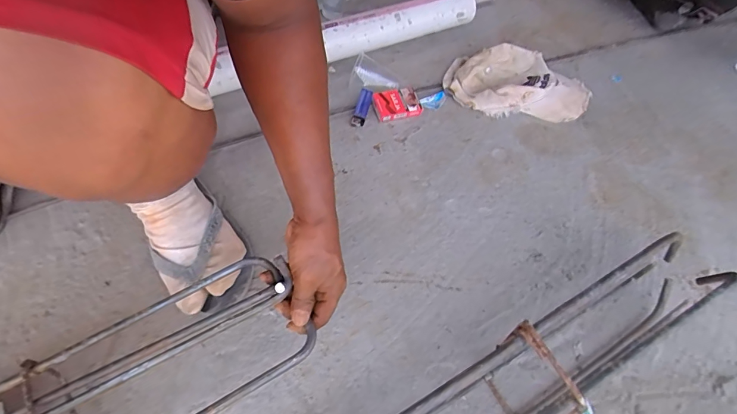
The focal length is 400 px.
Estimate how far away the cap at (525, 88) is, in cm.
82.0
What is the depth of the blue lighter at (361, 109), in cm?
76.5
